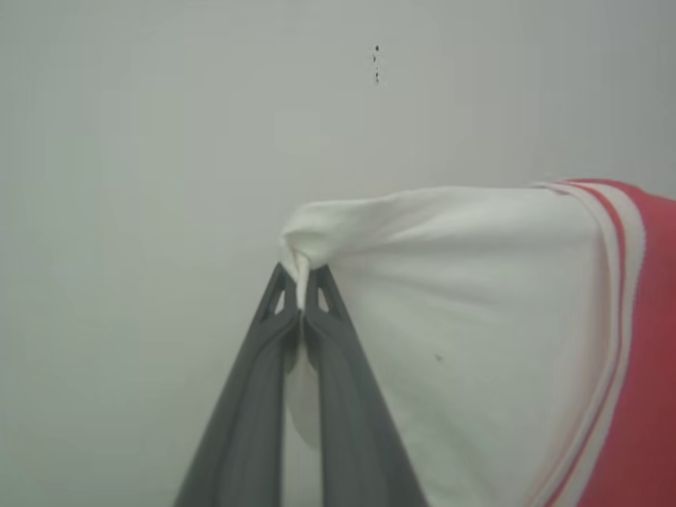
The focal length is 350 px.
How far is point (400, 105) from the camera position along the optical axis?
1.644ft

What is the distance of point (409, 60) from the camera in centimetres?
47.8

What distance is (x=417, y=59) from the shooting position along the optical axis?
0.478 meters

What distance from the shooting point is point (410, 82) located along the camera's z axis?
1.604 feet

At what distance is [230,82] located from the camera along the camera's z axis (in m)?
0.456

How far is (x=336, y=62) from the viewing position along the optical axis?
0.462m
